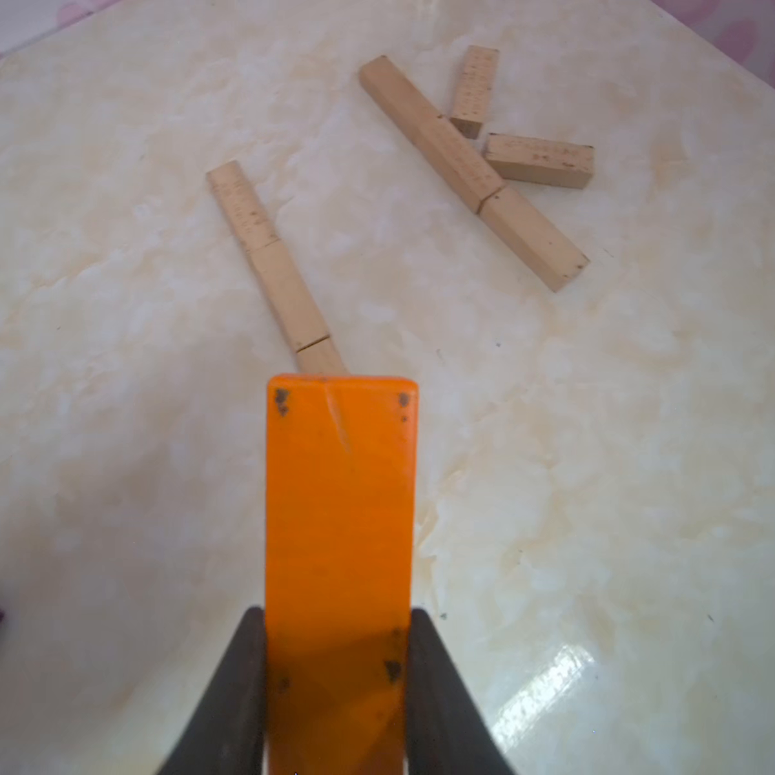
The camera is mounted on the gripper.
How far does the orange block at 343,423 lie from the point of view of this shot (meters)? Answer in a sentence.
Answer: The orange block at 343,423 appears at a camera distance of 0.080 meters.
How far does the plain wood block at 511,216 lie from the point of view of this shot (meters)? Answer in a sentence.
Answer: The plain wood block at 511,216 appears at a camera distance of 0.296 meters.
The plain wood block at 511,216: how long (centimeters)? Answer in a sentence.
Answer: Along its longest axis, the plain wood block at 511,216 measures 7.6 centimeters.
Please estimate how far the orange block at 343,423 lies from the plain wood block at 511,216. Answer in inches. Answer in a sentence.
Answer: Going straight from the orange block at 343,423 to the plain wood block at 511,216 covers 10.7 inches.
